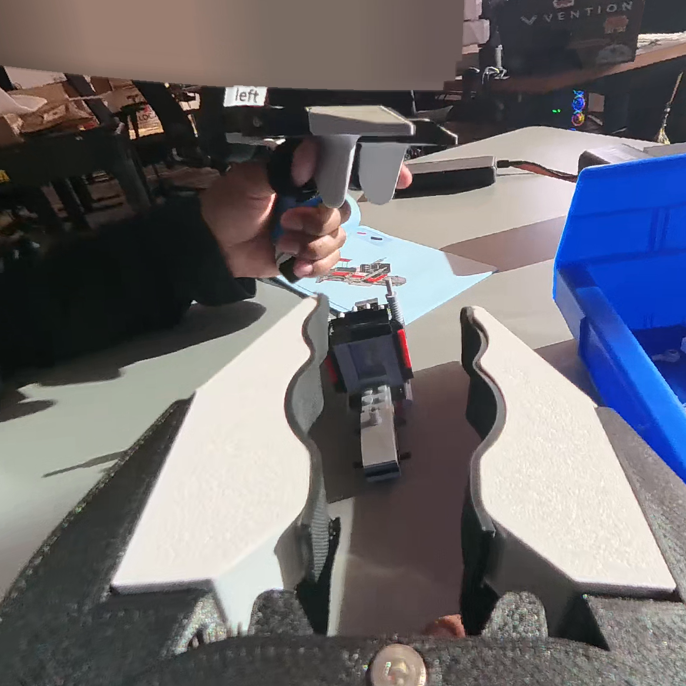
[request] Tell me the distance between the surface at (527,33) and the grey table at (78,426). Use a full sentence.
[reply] The 3D distance between the surface at (527,33) and the grey table at (78,426) comes to 1283 mm.
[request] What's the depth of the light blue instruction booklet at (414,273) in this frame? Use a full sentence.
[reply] The camera depth at the light blue instruction booklet at (414,273) is 410 mm.
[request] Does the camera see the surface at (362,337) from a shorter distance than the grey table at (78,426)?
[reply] Yes
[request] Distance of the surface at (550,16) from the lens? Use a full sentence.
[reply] The camera sees the surface at (550,16) at a depth of 1053 mm.
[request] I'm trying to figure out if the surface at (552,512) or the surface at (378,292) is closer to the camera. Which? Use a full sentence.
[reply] Weighing the surface at (552,512) against the surface at (378,292) for camera distance, the nearer is the surface at (552,512).
